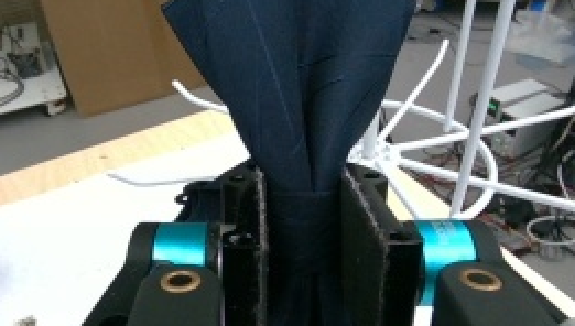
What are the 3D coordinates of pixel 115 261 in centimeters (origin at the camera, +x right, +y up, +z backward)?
(-16.0, -9.1, -43.0)

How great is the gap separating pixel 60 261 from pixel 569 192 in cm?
143.7

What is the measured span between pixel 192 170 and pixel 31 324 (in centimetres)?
23.3

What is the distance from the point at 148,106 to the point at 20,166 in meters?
0.566

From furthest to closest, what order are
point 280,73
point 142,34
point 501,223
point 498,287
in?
1. point 142,34
2. point 501,223
3. point 280,73
4. point 498,287

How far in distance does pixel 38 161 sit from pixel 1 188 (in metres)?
1.272

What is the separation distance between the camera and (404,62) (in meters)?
2.236

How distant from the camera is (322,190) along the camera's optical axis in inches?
4.41

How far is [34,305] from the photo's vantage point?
389mm

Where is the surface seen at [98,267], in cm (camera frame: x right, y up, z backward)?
(-17.5, -9.6, -42.3)

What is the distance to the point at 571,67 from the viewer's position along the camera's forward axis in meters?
2.083

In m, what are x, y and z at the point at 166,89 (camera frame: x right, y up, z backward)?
(-0.535, 0.323, -2.084)

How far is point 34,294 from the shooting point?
0.399m

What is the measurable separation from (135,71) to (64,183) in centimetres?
153.8

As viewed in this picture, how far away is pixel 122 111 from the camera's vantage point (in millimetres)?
1971

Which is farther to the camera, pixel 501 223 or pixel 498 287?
pixel 501 223

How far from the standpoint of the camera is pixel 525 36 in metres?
2.324

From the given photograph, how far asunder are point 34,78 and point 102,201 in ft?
5.942

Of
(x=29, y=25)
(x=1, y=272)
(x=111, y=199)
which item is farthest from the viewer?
(x=29, y=25)

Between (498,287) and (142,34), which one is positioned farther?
(142,34)

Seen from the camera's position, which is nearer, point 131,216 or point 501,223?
point 131,216

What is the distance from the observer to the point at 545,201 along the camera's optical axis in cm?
17.3

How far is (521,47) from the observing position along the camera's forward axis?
2.280m
